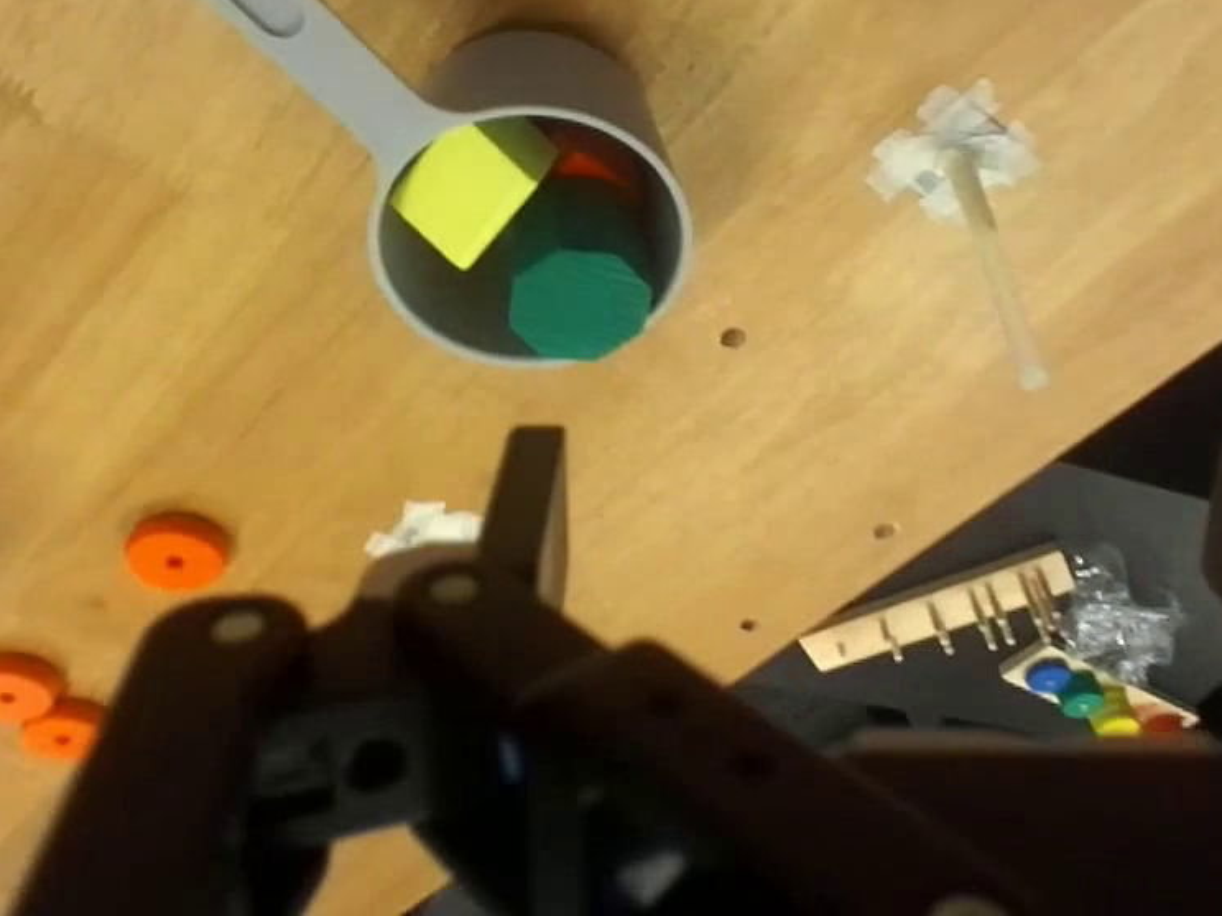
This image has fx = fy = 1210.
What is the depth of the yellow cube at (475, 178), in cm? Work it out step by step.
True size ≈ 2.8 cm
Endpoints: (434, 142), (516, 214)
Size in the image = sqrt((516 - 434)^2 + (214 - 142)^2) = 109 px
Distance from the camera = focal length * true size / size in the image = 1210 * 2.8 / 109 = 31.1 cm
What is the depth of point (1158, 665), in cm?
104.0
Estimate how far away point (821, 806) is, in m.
0.079
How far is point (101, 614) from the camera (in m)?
0.500
